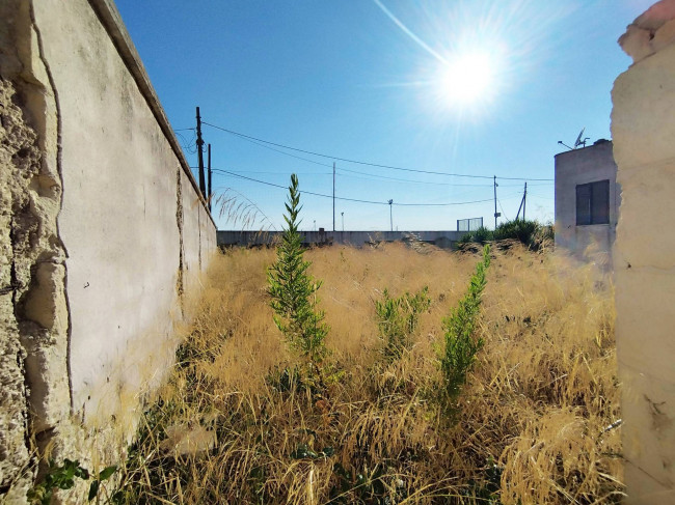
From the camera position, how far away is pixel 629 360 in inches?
40.5

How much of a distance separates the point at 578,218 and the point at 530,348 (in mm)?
9051

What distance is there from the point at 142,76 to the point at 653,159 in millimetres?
2286

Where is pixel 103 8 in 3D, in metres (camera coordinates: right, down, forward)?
(-0.91, -0.95, 1.24)

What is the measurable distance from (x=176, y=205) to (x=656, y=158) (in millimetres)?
3087

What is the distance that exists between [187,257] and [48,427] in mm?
2784

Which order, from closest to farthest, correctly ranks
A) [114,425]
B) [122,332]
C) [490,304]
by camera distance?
[114,425] < [122,332] < [490,304]

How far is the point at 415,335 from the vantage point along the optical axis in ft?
7.70

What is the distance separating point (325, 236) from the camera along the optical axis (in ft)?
48.9

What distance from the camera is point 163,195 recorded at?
2.35 m

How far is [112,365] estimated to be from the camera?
4.05ft

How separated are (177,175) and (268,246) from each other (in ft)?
17.1

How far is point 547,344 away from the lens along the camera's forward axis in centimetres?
224

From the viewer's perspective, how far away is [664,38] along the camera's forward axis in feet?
2.93

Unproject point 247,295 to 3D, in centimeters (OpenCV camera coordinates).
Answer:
(-102, 48, 360)

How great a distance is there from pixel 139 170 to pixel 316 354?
1365mm

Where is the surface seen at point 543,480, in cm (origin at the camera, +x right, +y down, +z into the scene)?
(74, 82, 115)

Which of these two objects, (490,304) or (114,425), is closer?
(114,425)

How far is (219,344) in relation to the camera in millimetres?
2273

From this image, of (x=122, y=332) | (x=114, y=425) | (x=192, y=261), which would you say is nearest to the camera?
(x=114, y=425)

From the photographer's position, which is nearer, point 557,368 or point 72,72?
point 72,72

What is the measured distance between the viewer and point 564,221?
9484 mm

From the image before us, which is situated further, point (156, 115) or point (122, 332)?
point (156, 115)
